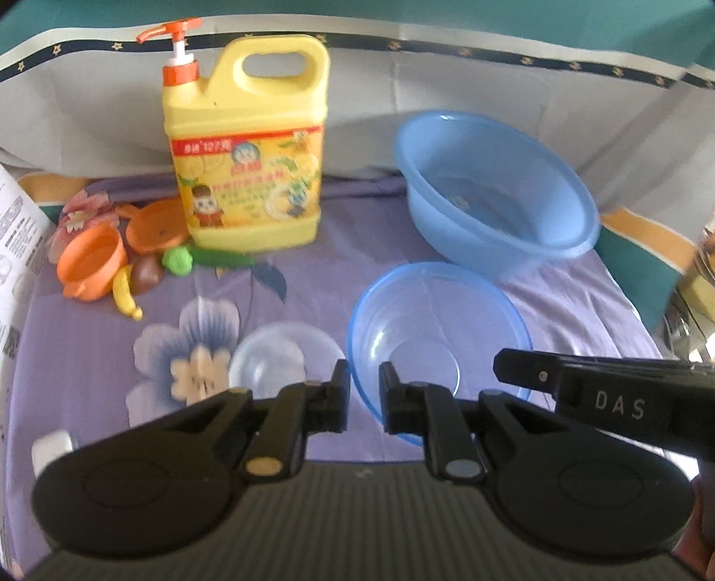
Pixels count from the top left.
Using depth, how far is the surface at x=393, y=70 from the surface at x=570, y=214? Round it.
The estimated distance from the surface at x=570, y=214 to the surface at x=393, y=70 is 30 cm.
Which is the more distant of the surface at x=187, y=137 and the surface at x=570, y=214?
Given the surface at x=187, y=137 and the surface at x=570, y=214, the farther one from the lens is the surface at x=570, y=214.
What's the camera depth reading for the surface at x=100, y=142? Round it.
The camera sees the surface at x=100, y=142 at a depth of 31 cm.
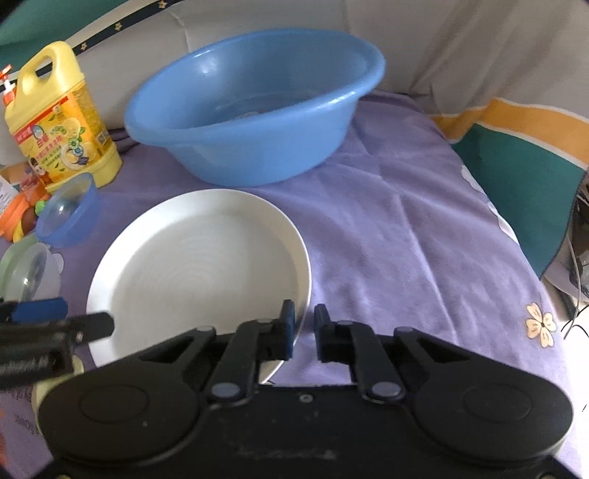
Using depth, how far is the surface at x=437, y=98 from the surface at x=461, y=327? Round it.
The estimated distance from the surface at x=461, y=327 to the surface at x=437, y=98 is 34 cm.
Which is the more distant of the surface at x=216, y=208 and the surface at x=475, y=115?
Given the surface at x=216, y=208 and the surface at x=475, y=115, the farther one from the lens is the surface at x=475, y=115.
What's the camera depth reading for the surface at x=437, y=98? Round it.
The camera sees the surface at x=437, y=98 at a depth of 33 cm.
